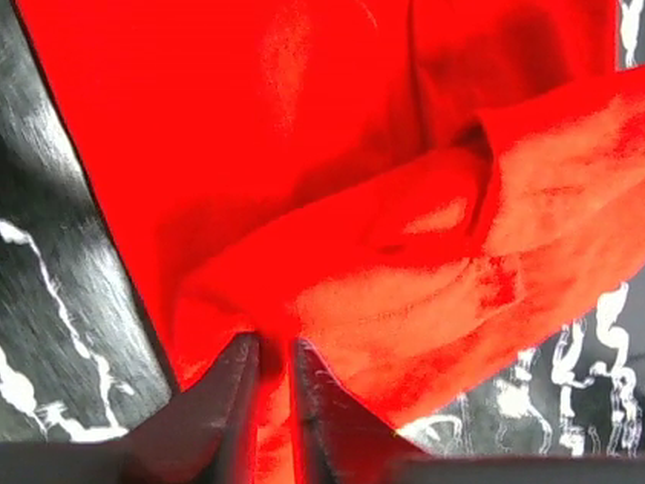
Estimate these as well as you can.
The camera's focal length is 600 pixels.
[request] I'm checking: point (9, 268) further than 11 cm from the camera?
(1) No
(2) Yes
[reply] (2) Yes
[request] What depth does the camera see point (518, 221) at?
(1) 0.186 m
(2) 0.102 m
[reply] (1) 0.186 m
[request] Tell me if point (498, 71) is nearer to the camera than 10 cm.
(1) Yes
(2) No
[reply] (2) No
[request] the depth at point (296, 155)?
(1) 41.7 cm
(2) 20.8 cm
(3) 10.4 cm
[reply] (2) 20.8 cm
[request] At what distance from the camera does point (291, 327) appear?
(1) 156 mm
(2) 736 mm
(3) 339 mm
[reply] (1) 156 mm
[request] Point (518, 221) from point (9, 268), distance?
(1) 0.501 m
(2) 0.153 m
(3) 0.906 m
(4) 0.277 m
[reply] (2) 0.153 m
